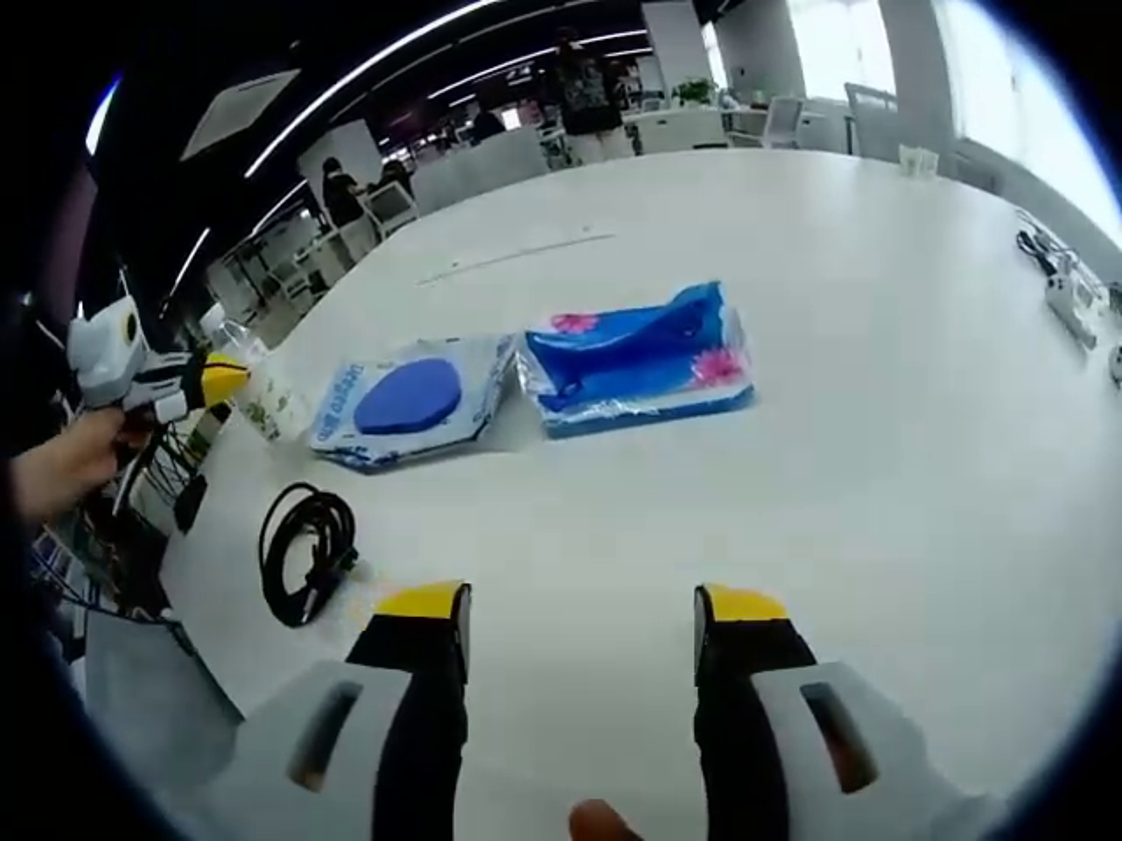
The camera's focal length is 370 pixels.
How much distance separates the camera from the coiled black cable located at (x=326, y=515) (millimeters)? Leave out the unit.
222
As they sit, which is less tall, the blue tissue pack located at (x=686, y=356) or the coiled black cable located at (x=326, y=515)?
coiled black cable
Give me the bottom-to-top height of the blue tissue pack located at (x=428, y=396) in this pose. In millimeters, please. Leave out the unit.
19
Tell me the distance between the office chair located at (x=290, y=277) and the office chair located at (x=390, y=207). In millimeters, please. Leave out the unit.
2433
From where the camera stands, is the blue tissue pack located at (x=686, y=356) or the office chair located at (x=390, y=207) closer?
blue tissue pack
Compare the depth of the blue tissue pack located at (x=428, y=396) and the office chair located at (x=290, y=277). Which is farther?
office chair
